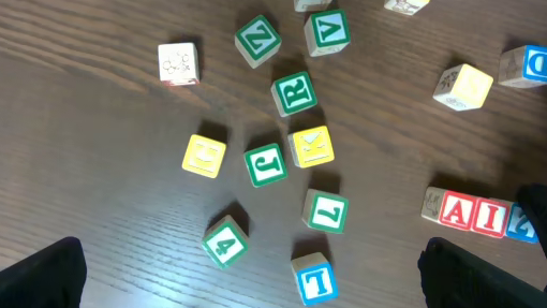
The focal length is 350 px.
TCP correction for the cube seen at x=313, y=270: right: 0.053m, down: 0.156m
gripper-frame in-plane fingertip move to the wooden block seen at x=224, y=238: left: 0.020m, down: 0.131m
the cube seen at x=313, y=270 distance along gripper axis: 0.140m
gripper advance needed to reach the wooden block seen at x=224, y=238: 0.150m
